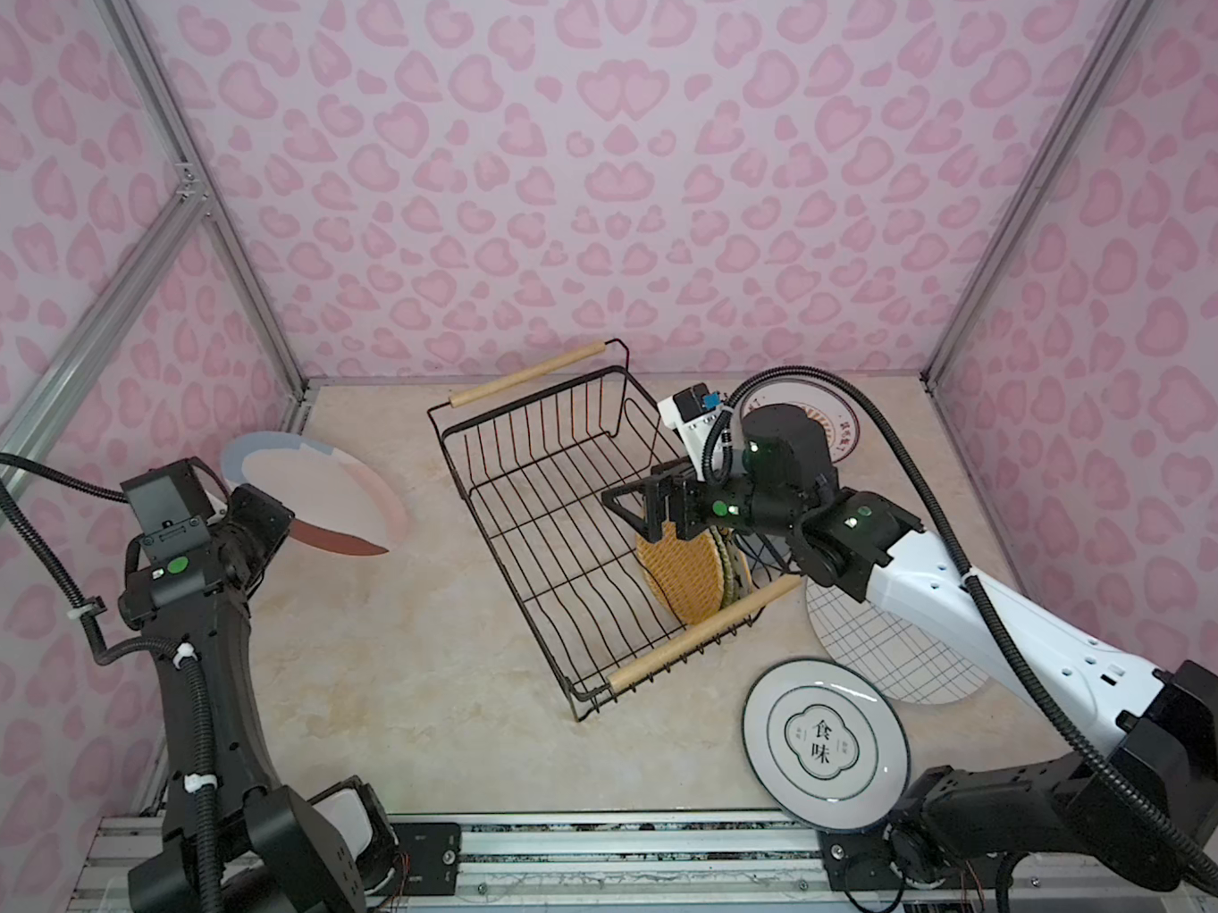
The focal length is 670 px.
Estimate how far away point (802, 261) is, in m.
1.08
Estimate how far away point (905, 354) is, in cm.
123.5
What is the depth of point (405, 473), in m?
1.10
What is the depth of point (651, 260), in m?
1.08
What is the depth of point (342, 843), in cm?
46.1
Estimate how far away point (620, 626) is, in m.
0.90
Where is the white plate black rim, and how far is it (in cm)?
(824, 741), 82.5 cm
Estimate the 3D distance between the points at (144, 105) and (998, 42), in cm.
107.9
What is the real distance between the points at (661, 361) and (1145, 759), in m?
0.93
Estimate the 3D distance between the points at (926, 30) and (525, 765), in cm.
103.3
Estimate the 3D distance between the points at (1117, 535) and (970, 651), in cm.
54.8
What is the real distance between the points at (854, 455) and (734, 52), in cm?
63.4
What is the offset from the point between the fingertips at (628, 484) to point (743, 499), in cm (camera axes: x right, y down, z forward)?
10.2, 0.7, -10.2
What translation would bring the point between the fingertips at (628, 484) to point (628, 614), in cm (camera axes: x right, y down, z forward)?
1.2, 18.8, 16.3
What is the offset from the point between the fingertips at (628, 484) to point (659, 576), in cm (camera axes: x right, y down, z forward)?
5.7, 14.5, 20.2
